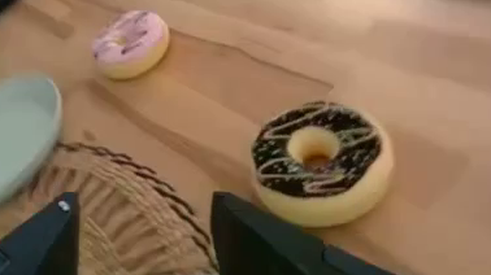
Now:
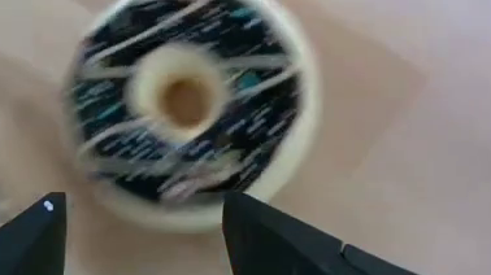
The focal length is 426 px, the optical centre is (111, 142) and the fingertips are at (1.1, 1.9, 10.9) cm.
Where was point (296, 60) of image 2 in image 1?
[375, 130]
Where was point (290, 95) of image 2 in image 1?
[374, 145]
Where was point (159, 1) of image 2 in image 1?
[303, 109]
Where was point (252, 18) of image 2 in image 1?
[352, 113]
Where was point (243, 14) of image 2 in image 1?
[348, 112]
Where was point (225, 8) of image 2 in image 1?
[338, 110]
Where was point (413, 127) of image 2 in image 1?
[470, 181]
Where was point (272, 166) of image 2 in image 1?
[364, 177]
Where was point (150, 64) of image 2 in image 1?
[297, 134]
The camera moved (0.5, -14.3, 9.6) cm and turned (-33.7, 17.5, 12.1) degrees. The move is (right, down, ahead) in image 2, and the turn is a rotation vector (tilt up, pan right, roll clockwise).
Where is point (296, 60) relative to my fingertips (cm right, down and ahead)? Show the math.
In image 1: (375, 130)
Lens distortion: small
Corrected for the turn = (375, 130) rotated by (33.7, -17.5, -12.1) degrees = (221, -189)
Disparity in y = -189 − 60 = -249 px
Pixels from centre = -189 − 142 = -331 px
Depth = (focal length × move down − pixels from centre × move ahead) ÷ disparity = (426 × (-14.3) − (-331) × 9.6) ÷ (-249) = (-6091.8 − (-3177.6)) ÷ (-249) = -2914.2 ÷ (-249) = 11.7 cm
Right of the camera = (x − centre x) × depth ÷ focal length = (296 − 111) × 11.7 ÷ 426 = 5.1 cm
Down from the camera = (y − centre y) × depth ÷ focal length = (60 − 142) × 11.7 ÷ 426 = -2.3 cm
Offset = (right, down, depth) − fingertips = (5.1, -2.3, 11.7) − (1.1, 1.9, 10.9) = (4.0, -4.2, 0.8) cm
Is that point where the fingertips would close? no
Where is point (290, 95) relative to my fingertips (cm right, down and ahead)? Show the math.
In image 1: (374, 145)
Lens distortion: small
Corrected for the turn = (374, 145) rotated by (33.7, -17.5, -12.1) degrees = (219, -169)
Disparity in y = -169 − 95 = -264 px
Pixels from centre = -169 − 142 = -311 px
Depth = (focal length × move down − pixels from centre × move ahead) ÷ disparity = (426 × (-14.3) − (-311) × 9.6) ÷ (-264) = (-6091.8 − (-2985.6)) ÷ (-264) = -3106.2 ÷ (-264) = 11.8 cm
Right of the camera = (x − centre x) × depth ÷ focal length = (290 − 111) × 11.8 ÷ 426 = 5.0 cm
Down from the camera = (y − centre y) × depth ÷ focal length = (95 − 142) × 11.8 ÷ 426 = -1.3 cm
Offset = (right, down, depth) − fingertips = (5.0, -1.3, 11.8) − (1.1, 1.9, 10.9) = (3.9, -3.2, 0.9) cm
Is that point where the fingertips would close? no
